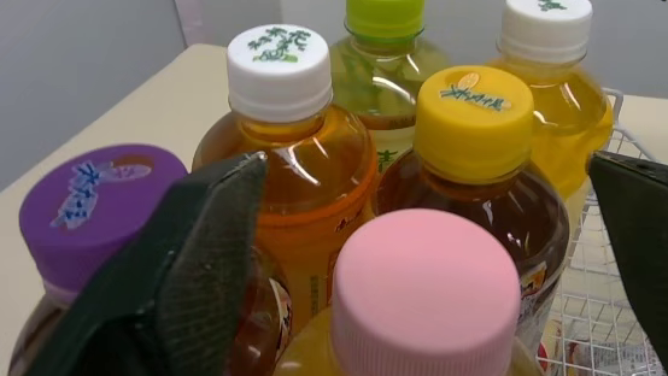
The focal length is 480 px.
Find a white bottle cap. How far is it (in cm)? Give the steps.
Location: (545, 23)
Edges: (503, 18), (589, 31)
Apparent size = √((589 − 503)² + (31 − 18)²) = 87 px
Physical size ≈ 2.8 cm
Depth = focal length × physical size / apparent size = 480 × 2.8 / 87 = 15.4 cm
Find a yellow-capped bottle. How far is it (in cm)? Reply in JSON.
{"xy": [467, 168], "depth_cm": 11.6}
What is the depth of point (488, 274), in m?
0.074
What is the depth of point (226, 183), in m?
0.082
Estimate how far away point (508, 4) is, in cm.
15.7
